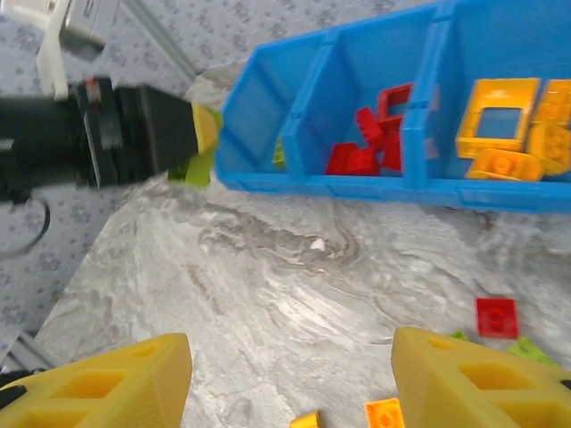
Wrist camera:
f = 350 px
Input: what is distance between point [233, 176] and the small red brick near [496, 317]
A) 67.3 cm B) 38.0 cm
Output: B
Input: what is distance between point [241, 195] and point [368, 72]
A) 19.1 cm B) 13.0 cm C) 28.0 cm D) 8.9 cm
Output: C
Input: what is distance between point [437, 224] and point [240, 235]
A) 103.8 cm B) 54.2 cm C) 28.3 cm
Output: C
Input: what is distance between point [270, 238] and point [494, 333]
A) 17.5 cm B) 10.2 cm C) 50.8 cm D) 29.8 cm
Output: D
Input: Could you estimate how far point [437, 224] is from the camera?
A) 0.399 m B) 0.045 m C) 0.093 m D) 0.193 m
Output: A
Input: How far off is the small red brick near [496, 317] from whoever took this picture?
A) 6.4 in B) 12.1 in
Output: B
